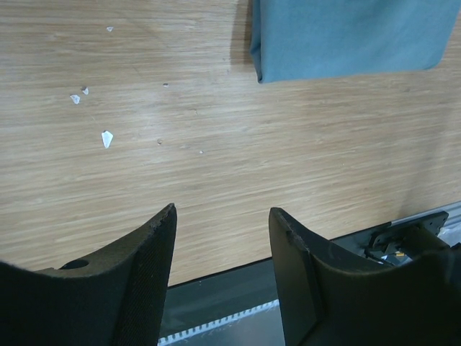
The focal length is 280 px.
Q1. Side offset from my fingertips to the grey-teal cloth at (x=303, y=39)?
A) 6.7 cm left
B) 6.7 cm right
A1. B) 6.7 cm right

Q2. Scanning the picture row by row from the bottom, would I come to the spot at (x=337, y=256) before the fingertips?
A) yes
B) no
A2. A) yes

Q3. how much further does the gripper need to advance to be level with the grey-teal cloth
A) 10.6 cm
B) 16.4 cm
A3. B) 16.4 cm

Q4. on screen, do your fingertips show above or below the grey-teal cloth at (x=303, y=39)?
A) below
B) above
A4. A) below

